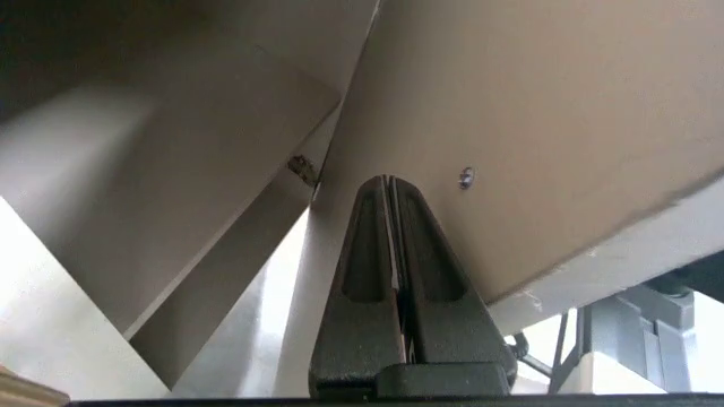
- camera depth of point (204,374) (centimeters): 66
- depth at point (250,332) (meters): 0.73
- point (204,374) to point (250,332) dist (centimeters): 11
